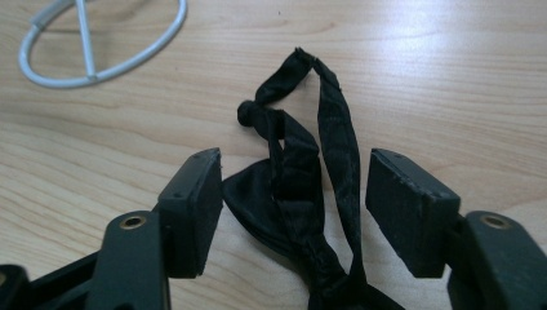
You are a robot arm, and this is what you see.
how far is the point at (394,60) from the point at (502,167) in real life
Approx. 80 mm
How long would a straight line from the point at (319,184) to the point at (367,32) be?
Approx. 117 mm
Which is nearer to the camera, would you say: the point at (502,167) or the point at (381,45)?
The point at (502,167)
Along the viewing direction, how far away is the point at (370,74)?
Approx. 162 mm
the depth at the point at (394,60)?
Approx. 165 mm
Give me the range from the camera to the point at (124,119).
Approx. 171 mm
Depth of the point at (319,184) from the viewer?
Approx. 119 mm
